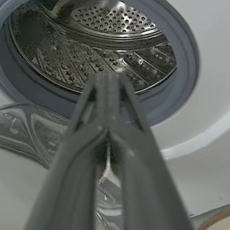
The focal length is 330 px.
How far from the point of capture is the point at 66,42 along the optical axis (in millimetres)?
893

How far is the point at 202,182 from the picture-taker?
2.275 feet

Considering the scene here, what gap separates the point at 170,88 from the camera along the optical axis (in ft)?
1.722

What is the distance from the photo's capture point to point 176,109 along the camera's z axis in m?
0.548

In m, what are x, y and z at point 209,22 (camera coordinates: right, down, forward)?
(0.118, -0.116, 0.407)

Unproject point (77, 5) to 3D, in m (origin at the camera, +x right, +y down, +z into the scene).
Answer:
(-0.103, -0.296, 0.856)

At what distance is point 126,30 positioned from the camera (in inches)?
35.02

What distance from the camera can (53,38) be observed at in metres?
0.875

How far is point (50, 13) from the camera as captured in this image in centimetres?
88.4

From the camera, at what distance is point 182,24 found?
416 millimetres

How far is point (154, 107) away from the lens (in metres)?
0.566
